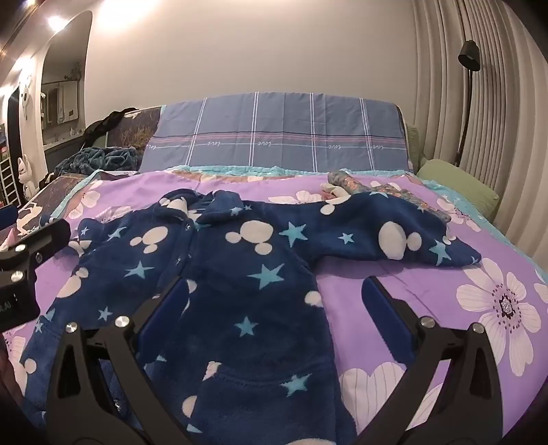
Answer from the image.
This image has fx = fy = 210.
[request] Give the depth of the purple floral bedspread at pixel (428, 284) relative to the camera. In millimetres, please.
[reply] 254 mm.
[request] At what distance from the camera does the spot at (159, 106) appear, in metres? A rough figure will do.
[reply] 1.05 m.
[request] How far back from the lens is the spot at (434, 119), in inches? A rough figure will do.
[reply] 40 in.
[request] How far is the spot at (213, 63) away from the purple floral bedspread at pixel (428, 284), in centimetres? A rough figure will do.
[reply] 150 cm.
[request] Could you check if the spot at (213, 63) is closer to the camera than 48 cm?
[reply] No.
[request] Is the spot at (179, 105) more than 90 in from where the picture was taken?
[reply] No.
